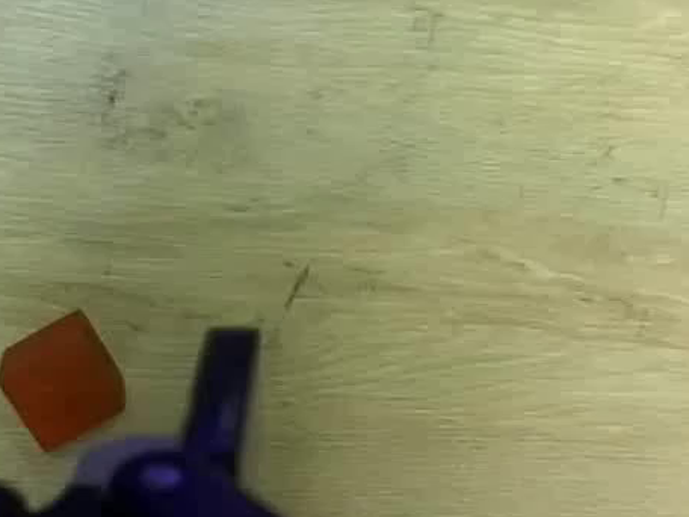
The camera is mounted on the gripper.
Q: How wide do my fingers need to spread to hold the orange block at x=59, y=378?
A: approximately 47 millimeters
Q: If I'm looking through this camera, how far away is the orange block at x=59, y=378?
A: approximately 497 millimeters
